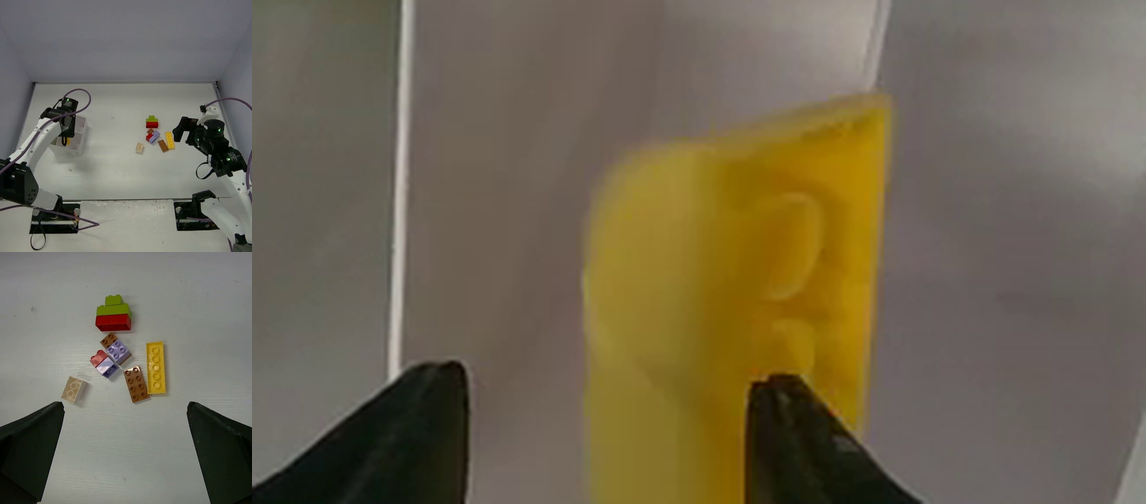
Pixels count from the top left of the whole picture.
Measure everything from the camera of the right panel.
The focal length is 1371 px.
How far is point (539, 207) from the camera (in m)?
0.214
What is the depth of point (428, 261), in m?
0.172
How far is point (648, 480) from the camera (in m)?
0.154
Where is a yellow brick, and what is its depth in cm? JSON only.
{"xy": [732, 344], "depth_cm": 14.8}
